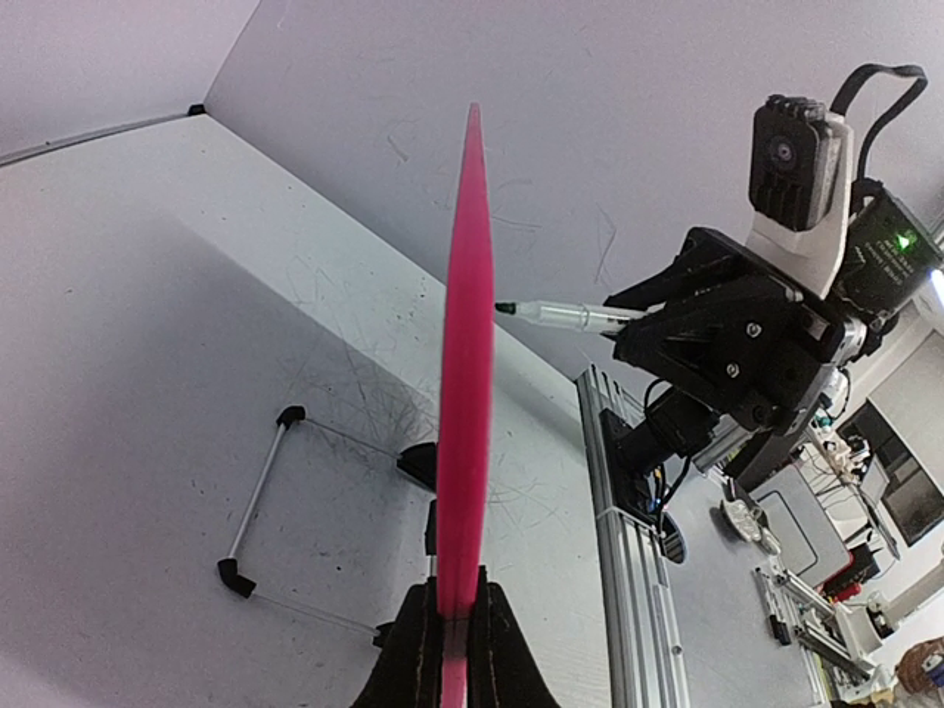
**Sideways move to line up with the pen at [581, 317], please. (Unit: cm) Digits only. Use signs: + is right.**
4.3

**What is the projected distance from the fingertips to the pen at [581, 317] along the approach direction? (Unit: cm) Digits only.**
10.0

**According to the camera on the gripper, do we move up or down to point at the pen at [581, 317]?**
up

